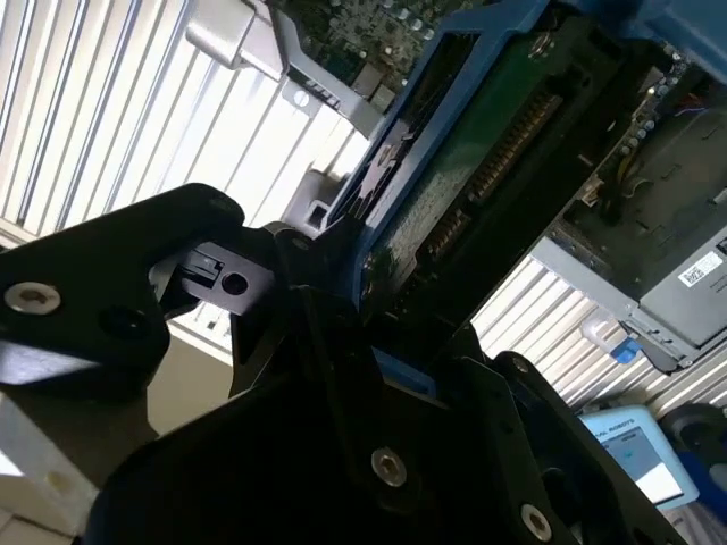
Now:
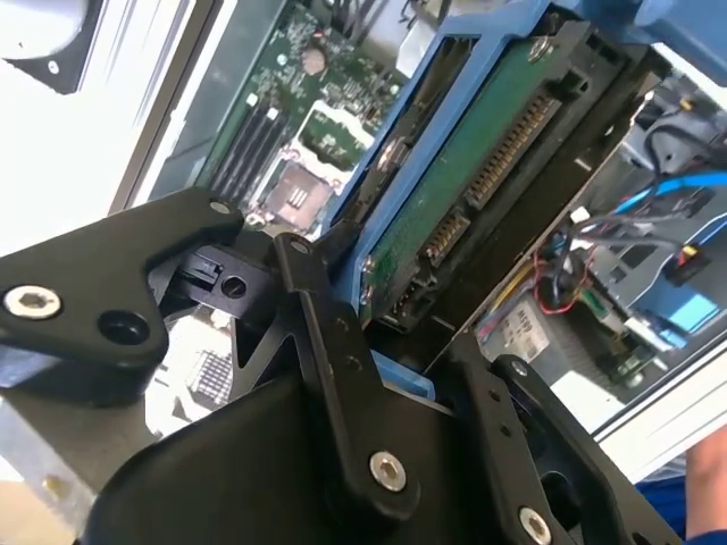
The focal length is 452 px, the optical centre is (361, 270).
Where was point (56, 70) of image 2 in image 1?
out of view
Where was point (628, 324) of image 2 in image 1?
out of view
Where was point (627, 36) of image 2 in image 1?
moved
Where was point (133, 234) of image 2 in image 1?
on the gripper
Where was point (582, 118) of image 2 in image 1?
moved
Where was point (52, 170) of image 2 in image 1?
out of view
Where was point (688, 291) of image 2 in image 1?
out of view
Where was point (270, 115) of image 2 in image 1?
out of view
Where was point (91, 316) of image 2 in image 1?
on the gripper
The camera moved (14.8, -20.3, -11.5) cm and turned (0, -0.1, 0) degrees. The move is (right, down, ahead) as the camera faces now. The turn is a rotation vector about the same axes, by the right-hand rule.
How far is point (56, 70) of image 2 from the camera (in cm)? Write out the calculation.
Same point in image 1: out of view, so can't triangulate
Estimated depth ≈ 41.8 cm
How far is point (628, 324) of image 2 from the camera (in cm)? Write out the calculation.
Same point in image 1: out of view, so can't triangulate
Estimated depth ≈ 33.3 cm
